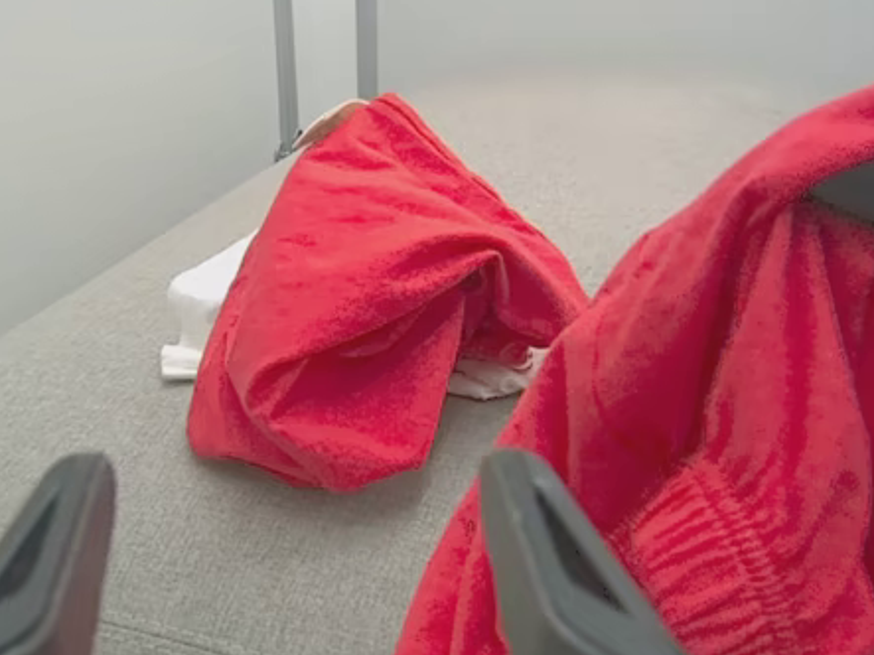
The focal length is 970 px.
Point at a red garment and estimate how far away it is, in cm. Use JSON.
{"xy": [397, 279], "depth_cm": 34.6}
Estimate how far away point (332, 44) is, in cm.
138.7
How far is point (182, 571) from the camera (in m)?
0.368
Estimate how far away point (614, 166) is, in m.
0.717
